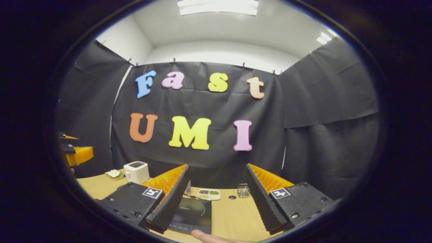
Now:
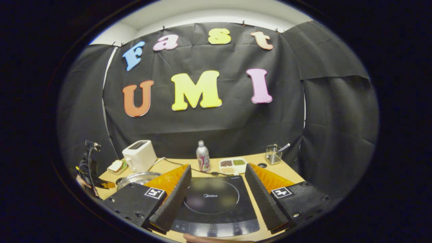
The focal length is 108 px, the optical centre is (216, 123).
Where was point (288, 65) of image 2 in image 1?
[275, 115]
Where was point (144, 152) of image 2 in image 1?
[141, 171]
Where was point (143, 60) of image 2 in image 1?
[152, 93]
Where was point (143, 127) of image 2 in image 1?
[143, 151]
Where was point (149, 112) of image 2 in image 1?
[150, 141]
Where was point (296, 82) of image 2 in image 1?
[279, 131]
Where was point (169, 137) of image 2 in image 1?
[162, 165]
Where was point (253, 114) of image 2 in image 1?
[233, 158]
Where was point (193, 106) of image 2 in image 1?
[186, 145]
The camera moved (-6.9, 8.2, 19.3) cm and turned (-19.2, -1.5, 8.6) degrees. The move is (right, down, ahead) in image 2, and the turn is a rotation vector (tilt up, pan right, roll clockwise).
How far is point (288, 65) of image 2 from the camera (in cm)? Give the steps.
In image 1: (275, 115)
Lens distortion: too large to triangulate
Depth by eye ≈ 65.1 cm
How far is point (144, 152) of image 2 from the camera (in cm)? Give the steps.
In image 1: (141, 171)
Lens distortion: too large to triangulate
Depth by eye ≈ 50.8 cm
